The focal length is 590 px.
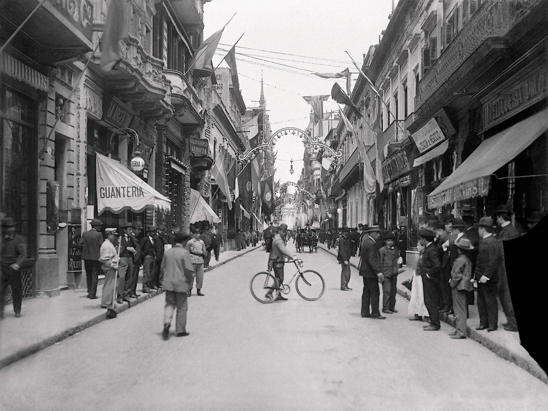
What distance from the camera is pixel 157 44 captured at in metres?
23.5

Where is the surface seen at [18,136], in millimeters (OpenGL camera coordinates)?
(-5437, 1476, -12484)

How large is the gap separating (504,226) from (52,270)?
9.78m

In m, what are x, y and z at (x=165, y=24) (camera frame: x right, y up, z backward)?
(-4.61, 7.70, -25.02)

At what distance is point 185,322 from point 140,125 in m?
14.0

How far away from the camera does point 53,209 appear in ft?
45.3

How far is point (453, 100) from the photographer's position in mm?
15891

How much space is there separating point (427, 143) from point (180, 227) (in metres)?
9.94

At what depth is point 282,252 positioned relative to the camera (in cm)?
1343

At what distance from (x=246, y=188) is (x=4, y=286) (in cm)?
3445

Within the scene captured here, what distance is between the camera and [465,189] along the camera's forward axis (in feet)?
42.0

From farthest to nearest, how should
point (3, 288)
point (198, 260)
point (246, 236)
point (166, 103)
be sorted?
point (246, 236), point (166, 103), point (198, 260), point (3, 288)

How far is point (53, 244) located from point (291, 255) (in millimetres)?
5755

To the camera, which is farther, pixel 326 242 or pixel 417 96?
pixel 326 242

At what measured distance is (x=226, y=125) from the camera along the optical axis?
154 ft

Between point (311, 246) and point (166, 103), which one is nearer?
point (166, 103)

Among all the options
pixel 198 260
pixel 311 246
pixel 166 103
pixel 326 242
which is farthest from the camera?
pixel 326 242

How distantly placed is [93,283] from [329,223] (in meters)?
64.2

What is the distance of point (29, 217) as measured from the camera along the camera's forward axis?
1321 centimetres

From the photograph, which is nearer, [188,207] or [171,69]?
[171,69]

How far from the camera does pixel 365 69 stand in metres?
35.2

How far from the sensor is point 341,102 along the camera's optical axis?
88.5 ft

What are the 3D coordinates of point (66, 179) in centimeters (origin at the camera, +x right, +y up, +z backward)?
(-535, 68, -1514)
